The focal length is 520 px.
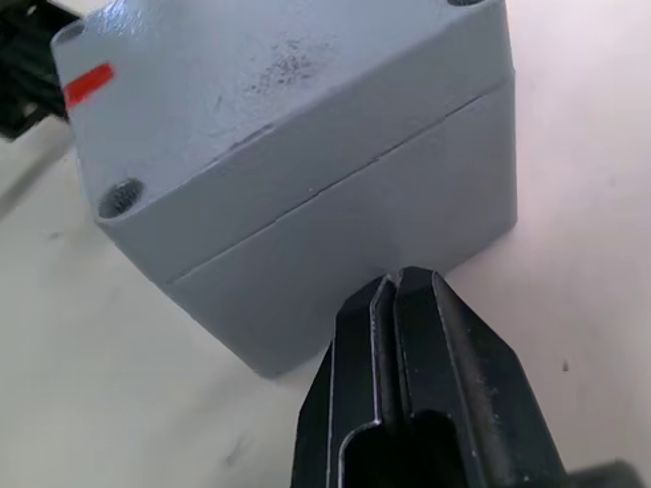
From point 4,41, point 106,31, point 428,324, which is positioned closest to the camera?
point 428,324

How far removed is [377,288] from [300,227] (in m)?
0.019

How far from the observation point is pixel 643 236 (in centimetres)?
10.9

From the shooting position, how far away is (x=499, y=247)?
11.1 cm

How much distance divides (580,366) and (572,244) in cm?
2.9

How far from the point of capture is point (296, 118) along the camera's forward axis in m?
0.073

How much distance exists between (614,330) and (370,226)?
0.053 metres

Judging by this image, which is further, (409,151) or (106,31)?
(106,31)

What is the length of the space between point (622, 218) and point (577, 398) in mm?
46

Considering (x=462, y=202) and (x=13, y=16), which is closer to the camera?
(x=462, y=202)

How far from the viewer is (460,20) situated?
7.6 cm

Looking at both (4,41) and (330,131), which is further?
(4,41)

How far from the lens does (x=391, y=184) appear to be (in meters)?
0.086

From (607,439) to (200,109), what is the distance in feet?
0.284

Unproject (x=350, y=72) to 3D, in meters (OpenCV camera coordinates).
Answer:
(0.004, -0.024, 0.075)

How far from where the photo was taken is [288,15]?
9.1 centimetres

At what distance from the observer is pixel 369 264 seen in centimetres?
9.5

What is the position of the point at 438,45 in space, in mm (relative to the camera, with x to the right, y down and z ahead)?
(17, -29, 77)

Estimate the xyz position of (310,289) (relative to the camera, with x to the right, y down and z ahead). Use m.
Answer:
(-0.002, 0.008, 0.093)

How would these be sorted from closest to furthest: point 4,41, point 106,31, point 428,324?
point 428,324 → point 106,31 → point 4,41

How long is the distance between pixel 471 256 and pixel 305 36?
0.057 meters

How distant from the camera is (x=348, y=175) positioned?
3.21 inches

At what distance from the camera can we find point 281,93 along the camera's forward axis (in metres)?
0.076
